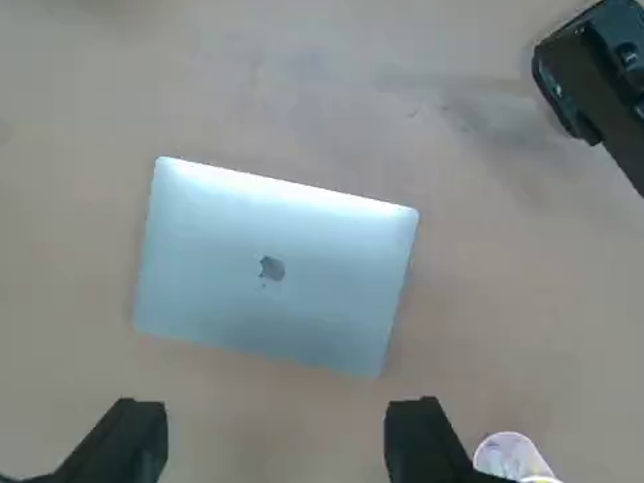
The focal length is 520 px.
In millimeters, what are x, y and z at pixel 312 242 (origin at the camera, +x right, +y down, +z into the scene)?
(-11, 1, 590)

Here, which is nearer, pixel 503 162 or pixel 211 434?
pixel 503 162

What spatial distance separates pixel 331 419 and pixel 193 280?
243 mm

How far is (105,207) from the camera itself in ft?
1.941

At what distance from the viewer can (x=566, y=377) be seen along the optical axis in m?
0.631

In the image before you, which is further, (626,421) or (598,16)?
(626,421)

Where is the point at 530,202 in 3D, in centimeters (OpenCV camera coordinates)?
(23.9, -4.5, 59.3)

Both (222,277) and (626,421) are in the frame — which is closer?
(222,277)

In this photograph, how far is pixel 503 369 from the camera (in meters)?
0.629

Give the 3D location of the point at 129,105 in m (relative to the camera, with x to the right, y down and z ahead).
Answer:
(-0.216, -0.153, 0.572)

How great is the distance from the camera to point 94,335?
2.028 feet

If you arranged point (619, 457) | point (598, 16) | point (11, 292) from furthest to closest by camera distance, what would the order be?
point (619, 457) → point (11, 292) → point (598, 16)

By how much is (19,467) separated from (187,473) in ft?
0.724

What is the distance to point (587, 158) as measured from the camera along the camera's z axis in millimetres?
584

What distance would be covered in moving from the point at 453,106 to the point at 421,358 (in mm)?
299

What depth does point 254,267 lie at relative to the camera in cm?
59.6

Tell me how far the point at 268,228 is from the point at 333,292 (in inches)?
4.17

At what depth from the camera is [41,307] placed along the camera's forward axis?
0.612 m

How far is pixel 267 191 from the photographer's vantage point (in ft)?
1.905

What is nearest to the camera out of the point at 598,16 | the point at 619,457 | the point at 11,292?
the point at 598,16

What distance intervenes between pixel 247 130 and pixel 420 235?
0.231 metres

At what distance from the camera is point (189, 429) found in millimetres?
639

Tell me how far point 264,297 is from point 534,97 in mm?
379
